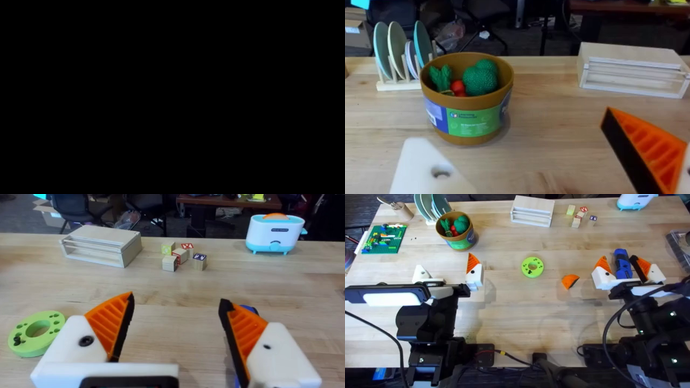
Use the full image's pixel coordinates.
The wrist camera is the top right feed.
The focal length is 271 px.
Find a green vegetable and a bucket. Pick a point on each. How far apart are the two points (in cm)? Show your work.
Green vegetable: at (481, 78), depth ≈ 40.7 cm
Bucket: at (464, 120), depth ≈ 37.2 cm
Offset across the image ≈ 6.5 cm
Depth offset = 40.7 - 37.2 = 3.5 cm
Straight-line distance = √(offset across the image² + depth offset²) = √(6.5² + 3.5²) = 7.4 cm
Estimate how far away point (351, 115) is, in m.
0.485
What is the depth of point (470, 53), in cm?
45.2
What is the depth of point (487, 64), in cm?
42.2
